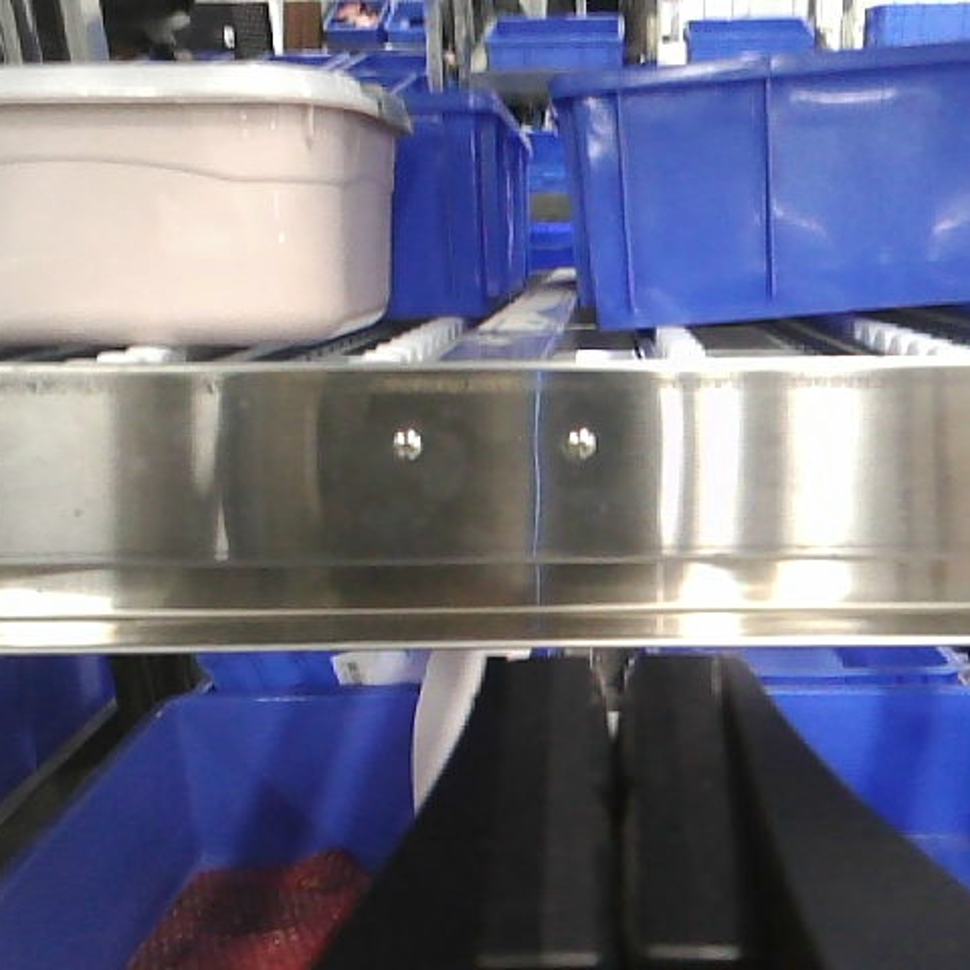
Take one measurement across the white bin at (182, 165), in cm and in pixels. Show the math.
Real size: about 15.4 cm
Edge pixels: (182, 65), (182, 342)
Size in the image = 342 - 65 = 277 px
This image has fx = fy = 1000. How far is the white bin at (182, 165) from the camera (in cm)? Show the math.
Distance from the camera = focal length * real size / size in the image = 1000 * 15.4 / 277 = 55.6 cm
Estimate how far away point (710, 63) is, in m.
0.64
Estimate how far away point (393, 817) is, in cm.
89.0
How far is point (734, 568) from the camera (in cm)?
34.4
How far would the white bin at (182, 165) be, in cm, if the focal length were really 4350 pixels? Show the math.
Distance from the camera = focal length * real size / size in the image = 4350 * 15.4 / 277 = 241.8 cm
